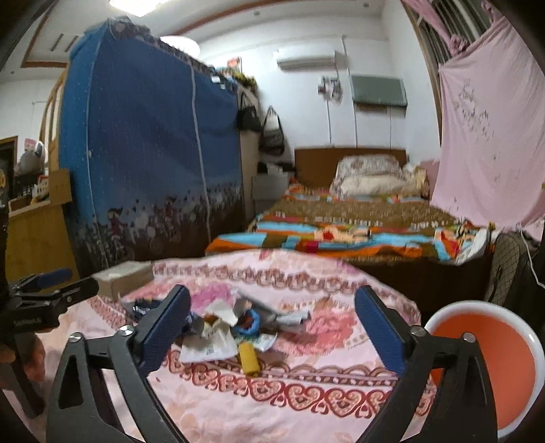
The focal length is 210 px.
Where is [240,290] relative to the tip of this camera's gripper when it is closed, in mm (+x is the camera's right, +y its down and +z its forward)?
(-43, 55, 163)

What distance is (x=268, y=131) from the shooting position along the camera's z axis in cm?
245.5

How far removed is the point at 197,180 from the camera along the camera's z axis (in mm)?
1250

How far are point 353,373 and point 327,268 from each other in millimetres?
201

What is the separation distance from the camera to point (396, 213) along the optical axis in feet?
3.926

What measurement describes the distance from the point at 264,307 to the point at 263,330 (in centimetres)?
2.7

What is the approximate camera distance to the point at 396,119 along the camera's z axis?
6.607 feet

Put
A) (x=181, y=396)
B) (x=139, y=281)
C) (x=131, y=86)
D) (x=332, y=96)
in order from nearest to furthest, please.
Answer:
(x=181, y=396) < (x=139, y=281) < (x=131, y=86) < (x=332, y=96)

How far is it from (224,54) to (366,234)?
326.5cm

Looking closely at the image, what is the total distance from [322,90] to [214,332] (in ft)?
9.184

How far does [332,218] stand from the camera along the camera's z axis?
1.168m

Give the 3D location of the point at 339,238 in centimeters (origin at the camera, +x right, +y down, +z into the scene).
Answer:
(28.7, 4.5, 84.3)

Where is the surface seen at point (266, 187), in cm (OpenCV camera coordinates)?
(-4.1, -43.0, 225.9)

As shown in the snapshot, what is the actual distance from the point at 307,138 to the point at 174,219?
6.524 feet

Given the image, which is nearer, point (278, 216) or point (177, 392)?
point (177, 392)

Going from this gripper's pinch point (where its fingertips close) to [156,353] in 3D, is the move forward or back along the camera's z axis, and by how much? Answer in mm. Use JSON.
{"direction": "back", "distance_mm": 63}

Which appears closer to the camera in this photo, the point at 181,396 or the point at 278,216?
the point at 181,396

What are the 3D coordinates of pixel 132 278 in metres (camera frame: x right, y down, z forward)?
(-0.263, 0.097, 0.330)

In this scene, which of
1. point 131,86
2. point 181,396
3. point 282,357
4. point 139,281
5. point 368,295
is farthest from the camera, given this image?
point 131,86

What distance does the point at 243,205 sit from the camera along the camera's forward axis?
1.975m

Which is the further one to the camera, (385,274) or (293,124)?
(293,124)

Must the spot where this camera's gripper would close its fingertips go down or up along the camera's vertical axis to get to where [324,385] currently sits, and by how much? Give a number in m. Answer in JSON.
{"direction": "down", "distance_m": 0.089}

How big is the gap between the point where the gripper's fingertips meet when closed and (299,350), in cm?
10.4

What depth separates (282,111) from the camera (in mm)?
2414

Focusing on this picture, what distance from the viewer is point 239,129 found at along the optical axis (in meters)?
1.861

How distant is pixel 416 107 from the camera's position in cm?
159.3

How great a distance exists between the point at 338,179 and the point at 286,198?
1.959ft
